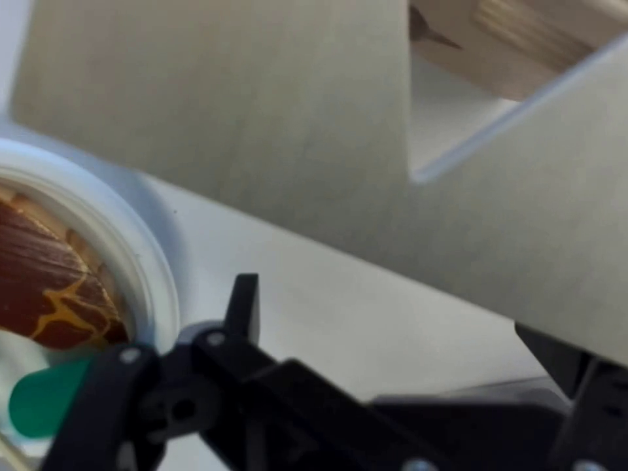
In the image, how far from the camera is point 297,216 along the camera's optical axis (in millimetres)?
84

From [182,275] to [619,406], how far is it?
6.54 inches

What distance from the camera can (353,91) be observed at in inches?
3.03

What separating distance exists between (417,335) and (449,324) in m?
0.016

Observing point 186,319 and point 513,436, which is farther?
point 186,319

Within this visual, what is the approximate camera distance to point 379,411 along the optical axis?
90mm

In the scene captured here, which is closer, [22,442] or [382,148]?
[382,148]

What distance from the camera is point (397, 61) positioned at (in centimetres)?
7.5

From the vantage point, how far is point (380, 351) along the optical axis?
235 millimetres

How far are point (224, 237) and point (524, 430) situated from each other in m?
0.145

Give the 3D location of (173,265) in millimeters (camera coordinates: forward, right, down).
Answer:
(207, -62, 13)

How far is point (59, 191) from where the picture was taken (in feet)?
0.600

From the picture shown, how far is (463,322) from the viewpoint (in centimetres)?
23.5

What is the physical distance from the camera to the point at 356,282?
221 mm

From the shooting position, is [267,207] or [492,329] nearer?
[267,207]

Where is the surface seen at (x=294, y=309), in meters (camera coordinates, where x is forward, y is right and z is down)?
(0.222, -0.009, 0.034)

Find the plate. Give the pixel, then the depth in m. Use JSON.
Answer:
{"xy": [159, 287], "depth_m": 0.197}

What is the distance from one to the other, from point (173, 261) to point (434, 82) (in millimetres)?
132

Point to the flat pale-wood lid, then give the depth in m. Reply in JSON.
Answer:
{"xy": [280, 137], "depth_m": 0.079}
